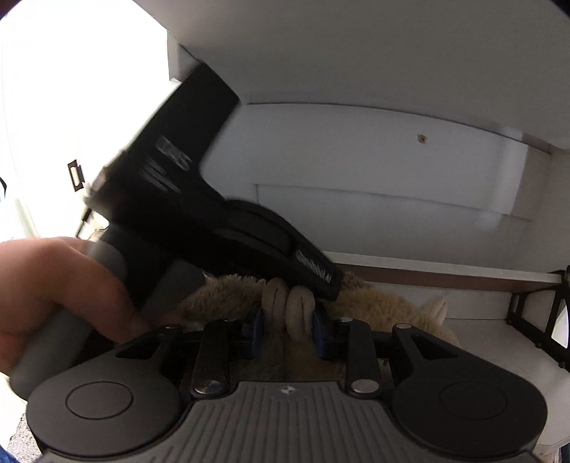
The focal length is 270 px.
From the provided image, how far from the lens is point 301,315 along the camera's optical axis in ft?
0.410

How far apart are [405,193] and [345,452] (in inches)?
14.63

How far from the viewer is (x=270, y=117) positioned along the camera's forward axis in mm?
329

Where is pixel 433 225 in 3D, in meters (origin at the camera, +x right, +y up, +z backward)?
(0.226, 0.037, -0.371)

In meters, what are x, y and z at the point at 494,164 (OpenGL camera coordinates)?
(0.297, 0.121, -0.284)

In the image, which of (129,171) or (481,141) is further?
(481,141)

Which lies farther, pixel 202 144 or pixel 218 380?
pixel 202 144

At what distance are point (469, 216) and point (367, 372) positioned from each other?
39.5 centimetres

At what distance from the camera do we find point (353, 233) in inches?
16.25

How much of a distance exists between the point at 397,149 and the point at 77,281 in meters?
0.361

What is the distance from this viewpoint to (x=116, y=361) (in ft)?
0.202

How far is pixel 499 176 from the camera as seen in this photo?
0.291 meters

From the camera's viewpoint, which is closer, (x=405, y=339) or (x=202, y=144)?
(x=405, y=339)

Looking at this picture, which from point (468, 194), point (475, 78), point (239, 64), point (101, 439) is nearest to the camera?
point (101, 439)

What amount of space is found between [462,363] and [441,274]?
10.07 inches

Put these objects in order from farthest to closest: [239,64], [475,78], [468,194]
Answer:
[468,194]
[239,64]
[475,78]

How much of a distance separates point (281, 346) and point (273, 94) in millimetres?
286

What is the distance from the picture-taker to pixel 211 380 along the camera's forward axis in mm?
62

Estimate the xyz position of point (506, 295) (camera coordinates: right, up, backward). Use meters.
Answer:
(0.374, -0.079, -0.340)

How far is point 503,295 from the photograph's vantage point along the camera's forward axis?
0.342 m

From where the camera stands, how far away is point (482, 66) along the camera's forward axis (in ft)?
0.442

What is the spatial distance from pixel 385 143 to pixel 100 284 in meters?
0.343

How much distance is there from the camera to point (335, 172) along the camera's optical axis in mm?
361
